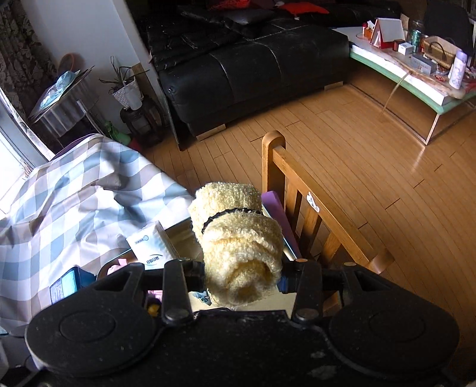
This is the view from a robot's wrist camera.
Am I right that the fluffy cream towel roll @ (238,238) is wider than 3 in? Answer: no
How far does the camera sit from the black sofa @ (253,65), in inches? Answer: 34.2
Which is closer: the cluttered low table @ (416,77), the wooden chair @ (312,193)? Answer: wooden chair
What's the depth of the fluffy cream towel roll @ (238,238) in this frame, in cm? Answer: 10.5
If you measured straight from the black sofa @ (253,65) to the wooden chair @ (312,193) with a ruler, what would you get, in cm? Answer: 84.1
